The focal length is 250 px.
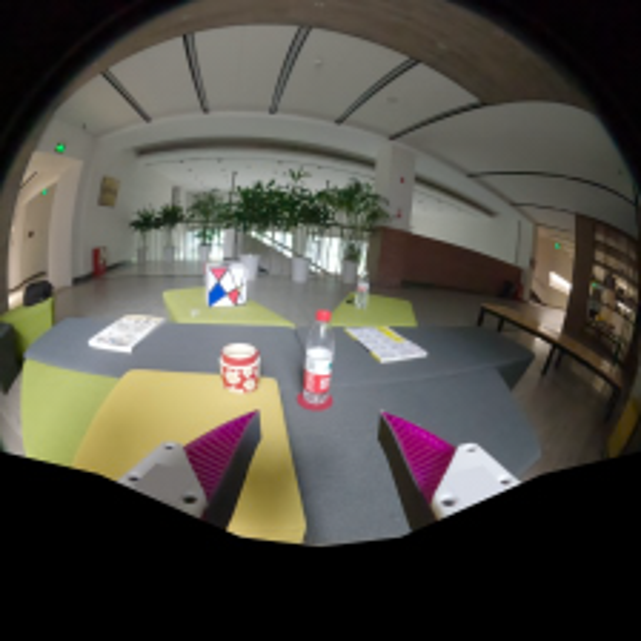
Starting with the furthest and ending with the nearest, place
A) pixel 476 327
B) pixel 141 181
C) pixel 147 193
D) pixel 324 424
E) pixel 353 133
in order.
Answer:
pixel 147 193
pixel 141 181
pixel 353 133
pixel 476 327
pixel 324 424

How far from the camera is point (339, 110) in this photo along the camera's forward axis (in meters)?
2.970

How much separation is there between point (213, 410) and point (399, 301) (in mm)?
1655

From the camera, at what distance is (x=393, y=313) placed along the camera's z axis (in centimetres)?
152.3

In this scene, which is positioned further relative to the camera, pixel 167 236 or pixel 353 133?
pixel 167 236

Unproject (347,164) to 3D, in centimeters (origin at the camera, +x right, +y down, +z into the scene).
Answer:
(67.0, -387.4, 536.7)

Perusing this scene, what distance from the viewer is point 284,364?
0.769 metres

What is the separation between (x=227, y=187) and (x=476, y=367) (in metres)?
7.843

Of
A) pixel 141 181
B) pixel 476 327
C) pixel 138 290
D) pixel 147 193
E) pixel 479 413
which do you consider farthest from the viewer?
pixel 147 193

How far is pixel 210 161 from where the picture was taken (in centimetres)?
564.5

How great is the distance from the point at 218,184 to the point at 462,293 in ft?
25.095

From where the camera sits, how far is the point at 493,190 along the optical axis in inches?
184.95

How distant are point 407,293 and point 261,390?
14.931ft

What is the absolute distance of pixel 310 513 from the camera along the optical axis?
0.301m

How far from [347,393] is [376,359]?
263 mm

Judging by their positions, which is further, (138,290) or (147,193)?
(147,193)

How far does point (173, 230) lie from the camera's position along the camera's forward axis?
5.541 metres

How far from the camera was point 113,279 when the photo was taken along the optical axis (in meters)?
3.486

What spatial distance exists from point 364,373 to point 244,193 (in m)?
3.726

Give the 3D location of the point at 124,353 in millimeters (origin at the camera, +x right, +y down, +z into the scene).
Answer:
(-672, 116, 650)

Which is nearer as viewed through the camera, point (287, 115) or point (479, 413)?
point (479, 413)

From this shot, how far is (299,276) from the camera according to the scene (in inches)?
163.36

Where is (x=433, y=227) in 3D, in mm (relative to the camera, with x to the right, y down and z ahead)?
(4139, -3387, 8101)
